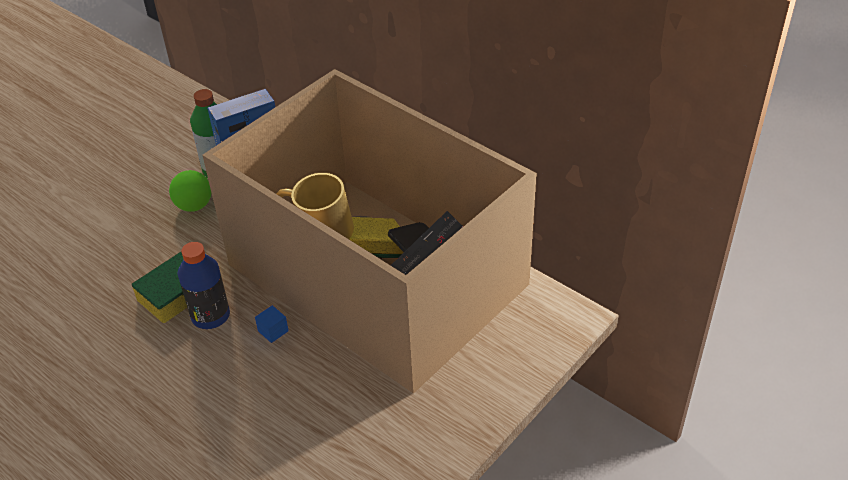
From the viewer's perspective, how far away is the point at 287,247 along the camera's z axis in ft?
4.500

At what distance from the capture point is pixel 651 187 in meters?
1.765

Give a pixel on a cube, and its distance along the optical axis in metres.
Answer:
(271, 324), 1.415 metres

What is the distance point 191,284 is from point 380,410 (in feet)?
1.032

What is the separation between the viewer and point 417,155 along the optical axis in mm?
1487

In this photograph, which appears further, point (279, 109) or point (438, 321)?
point (279, 109)

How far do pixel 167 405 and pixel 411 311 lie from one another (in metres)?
0.375

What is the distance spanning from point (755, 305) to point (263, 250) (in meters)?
1.426

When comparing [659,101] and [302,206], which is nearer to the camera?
[302,206]

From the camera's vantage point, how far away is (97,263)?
1.555m

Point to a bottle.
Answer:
(203, 287)

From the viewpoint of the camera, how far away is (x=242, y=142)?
1.427 meters

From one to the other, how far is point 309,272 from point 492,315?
273mm

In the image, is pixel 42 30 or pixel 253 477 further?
pixel 42 30

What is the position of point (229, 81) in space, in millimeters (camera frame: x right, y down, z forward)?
(-490, -399, 2530)

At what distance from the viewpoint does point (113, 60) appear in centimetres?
194.5

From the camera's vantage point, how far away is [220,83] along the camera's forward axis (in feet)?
8.418

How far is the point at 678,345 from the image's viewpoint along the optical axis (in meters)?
1.960

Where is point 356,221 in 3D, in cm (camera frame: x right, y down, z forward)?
(-9.9, -2.7, 147.8)
